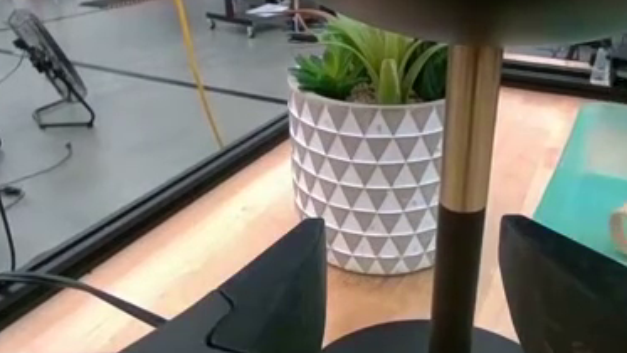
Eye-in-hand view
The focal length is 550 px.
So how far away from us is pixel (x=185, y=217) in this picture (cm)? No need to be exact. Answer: That's 49cm.
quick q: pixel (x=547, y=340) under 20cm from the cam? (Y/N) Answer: Y
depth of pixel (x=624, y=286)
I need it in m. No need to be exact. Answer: 0.07m from the camera.
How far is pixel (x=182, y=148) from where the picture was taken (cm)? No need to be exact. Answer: Close to 248cm.
